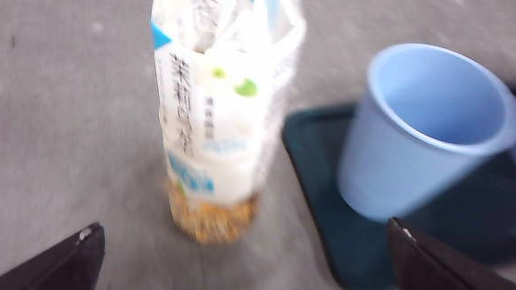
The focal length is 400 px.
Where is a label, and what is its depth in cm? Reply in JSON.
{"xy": [220, 96], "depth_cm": 15.9}
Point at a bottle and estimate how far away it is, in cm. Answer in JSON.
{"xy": [228, 23], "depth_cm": 14.7}
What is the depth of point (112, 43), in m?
0.382
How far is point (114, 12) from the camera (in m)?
0.409
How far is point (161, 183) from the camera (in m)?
0.301
